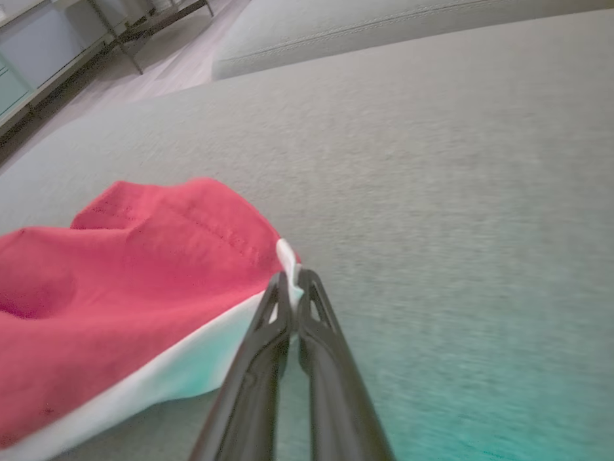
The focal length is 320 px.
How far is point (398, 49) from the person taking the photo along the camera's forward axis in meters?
0.262

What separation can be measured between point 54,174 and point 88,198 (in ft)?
0.349

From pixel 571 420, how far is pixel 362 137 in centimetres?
15.3

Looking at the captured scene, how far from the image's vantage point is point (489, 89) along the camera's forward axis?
18.5 centimetres

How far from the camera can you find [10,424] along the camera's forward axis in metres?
0.107

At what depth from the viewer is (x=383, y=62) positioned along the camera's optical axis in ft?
0.823

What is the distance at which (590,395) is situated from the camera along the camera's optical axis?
0.087 meters

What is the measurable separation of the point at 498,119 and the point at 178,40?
2.471 meters

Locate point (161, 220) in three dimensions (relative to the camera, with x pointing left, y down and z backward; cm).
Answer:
(6.4, -0.4, -13.9)

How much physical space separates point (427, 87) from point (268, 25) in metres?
0.396

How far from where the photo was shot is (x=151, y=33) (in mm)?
2104

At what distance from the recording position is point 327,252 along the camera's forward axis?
0.468 ft

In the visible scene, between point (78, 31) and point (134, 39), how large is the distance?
0.340m

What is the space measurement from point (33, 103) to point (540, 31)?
9.264 ft

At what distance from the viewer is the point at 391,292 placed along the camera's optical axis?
12.2 cm

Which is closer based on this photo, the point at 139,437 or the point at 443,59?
the point at 139,437

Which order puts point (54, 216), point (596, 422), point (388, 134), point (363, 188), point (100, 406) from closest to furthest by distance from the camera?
point (596, 422) → point (100, 406) → point (363, 188) → point (388, 134) → point (54, 216)

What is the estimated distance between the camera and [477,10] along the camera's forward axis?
392 mm

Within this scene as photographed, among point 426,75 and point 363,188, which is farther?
point 426,75

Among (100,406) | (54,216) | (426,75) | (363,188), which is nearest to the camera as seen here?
(100,406)

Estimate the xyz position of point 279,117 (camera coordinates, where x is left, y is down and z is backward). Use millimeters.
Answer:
(20, -80, -236)

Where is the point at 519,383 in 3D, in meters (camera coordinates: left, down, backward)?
(-0.063, 0.045, -0.093)

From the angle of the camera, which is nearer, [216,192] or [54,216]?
[216,192]
